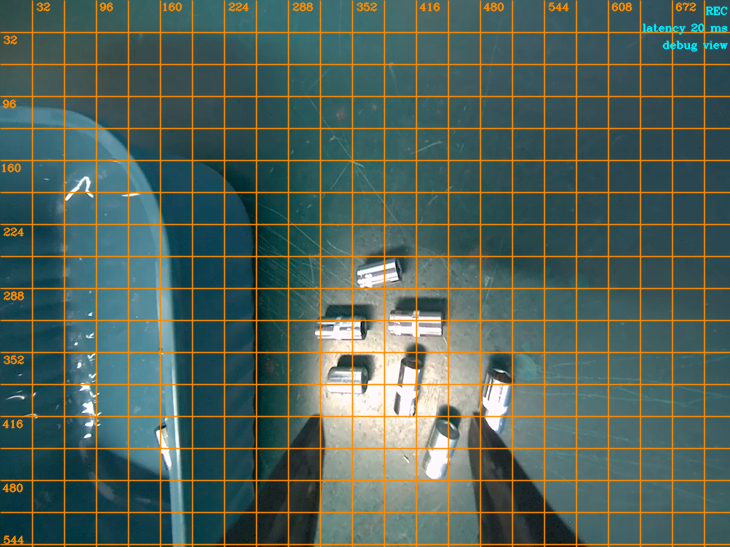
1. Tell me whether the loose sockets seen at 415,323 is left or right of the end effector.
right
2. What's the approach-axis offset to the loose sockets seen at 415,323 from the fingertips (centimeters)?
approx. 6.2 cm
